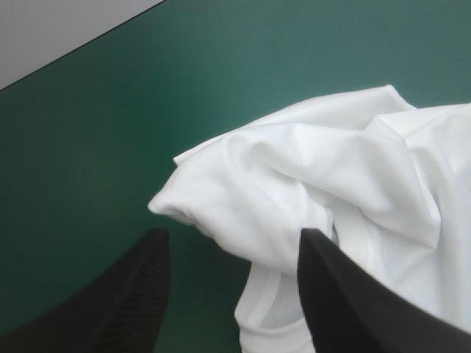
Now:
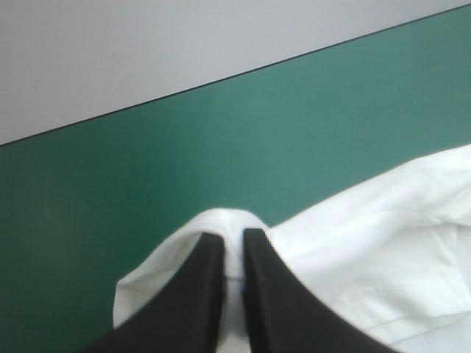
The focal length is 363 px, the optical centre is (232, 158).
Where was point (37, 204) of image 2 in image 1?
[27, 128]
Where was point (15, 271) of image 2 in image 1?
[21, 176]
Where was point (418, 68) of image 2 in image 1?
out of view
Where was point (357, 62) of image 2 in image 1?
out of view
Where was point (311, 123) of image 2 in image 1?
[230, 28]
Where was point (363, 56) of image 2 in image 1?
out of view
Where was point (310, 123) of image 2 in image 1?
[228, 28]
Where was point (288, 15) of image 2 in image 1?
out of view
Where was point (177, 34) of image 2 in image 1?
out of view
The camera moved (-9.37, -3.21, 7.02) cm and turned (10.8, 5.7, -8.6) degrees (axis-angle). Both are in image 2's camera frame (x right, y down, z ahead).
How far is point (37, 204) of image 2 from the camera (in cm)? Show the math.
Match in image 1: (27, 128)
Lens distortion: small
Without the rotation = (27, 128) rotated by (-10.8, -5.7, 8.6) degrees = (-20, 162)
Shift in x = -20 - 37 = -57 px
Pixels from centre = -20 - 232 = -252 px
Depth = (focal length · move right - pixels from centre · move ahead) / shift = (363 · (-9.37) - (-252) · 7.02) / (-57) = (-3401.31 - (-1769.04)) / (-57) = -1632.27 / (-57) = 28.6 cm
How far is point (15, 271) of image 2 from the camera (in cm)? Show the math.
Match in image 1: (21, 176)
Lens distortion: small
Without the rotation = (21, 176) rotated by (-10.8, -5.7, 8.6) degrees = (-41, 212)
Shift in y = 212 - 271 = -59 px
Pixels from centre = 212 - 158 = 54 px
Depth = (focal length · move down - pixels from centre · move ahead) / shift = (363 · (-3.21) - 54 · 7.02) / (-59) = (-1165.23 - 379.08) / (-59) = -1544.31 / (-59) = 26.2 cm
